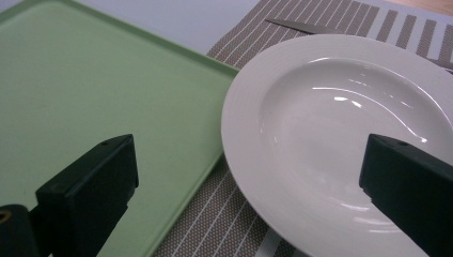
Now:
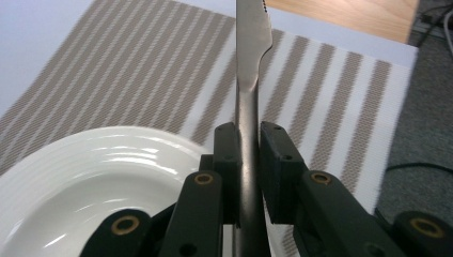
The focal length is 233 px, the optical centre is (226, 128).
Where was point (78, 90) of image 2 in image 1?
[271, 32]
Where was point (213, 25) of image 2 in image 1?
[362, 10]
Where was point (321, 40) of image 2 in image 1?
[444, 23]
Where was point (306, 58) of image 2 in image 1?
[436, 31]
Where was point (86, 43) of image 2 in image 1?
[270, 10]
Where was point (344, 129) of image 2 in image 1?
out of view
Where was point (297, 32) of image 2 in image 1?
[425, 18]
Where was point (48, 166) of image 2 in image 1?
[292, 50]
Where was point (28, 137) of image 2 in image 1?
[239, 52]
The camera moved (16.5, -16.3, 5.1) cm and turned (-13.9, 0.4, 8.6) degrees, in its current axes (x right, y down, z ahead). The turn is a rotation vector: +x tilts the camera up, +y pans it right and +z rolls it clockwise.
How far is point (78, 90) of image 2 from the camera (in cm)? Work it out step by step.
In image 1: (271, 32)
Lens distortion: small
Without the rotation = (271, 32) rotated by (13.9, -0.4, -8.6) degrees = (254, -50)
Disparity in x = 254 - 78 = 176 px
Pixels from centre = 254 - 226 = 28 px
Depth = (focal length · move right - pixels from centre · move ahead) / disparity = (233 · 16.5 - 28 · 5.1) / 176 = (3844.5 - 142.8) / 176 = 3701.7 / 176 = 21.0 cm
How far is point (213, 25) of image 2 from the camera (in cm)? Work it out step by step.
In image 1: (362, 10)
Lens distortion: small
Without the rotation = (362, 10) rotated by (13.9, -0.4, -8.6) degrees = (358, -96)
Disparity in x = 358 - 213 = 145 px
Pixels from centre = 358 - 226 = 132 px
Depth = (focal length · move right - pixels from centre · move ahead) / disparity = (233 · 16.5 - 132 · 5.1) / 145 = (3844.5 - 673.2) / 145 = 3171.3 / 145 = 21.9 cm
